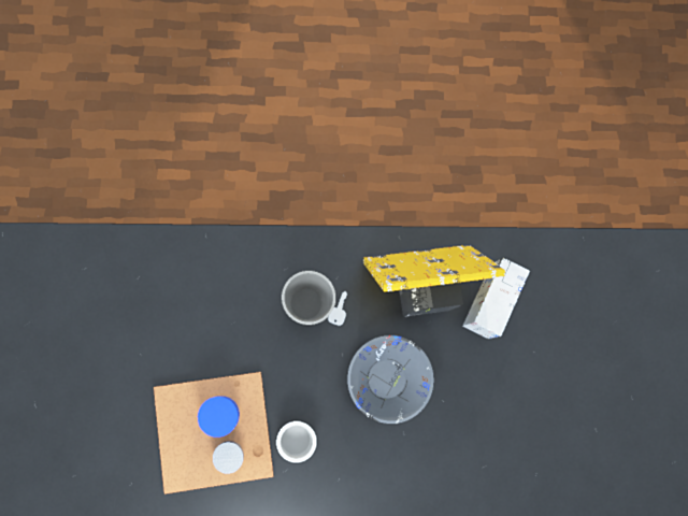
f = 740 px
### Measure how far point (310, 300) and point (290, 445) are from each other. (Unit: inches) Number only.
8

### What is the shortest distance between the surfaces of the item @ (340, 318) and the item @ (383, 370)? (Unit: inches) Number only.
2

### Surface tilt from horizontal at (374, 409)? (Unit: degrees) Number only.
51

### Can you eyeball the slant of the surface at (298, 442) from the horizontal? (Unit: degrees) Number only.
0

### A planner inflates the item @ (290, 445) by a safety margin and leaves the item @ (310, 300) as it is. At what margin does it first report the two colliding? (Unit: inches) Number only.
5

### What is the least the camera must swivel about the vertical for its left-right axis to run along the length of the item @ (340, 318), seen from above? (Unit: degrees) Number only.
71

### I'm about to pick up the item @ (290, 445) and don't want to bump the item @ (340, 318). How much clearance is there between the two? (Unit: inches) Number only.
6

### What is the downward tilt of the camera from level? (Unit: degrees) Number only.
79

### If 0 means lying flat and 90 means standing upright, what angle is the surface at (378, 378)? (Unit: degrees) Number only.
0

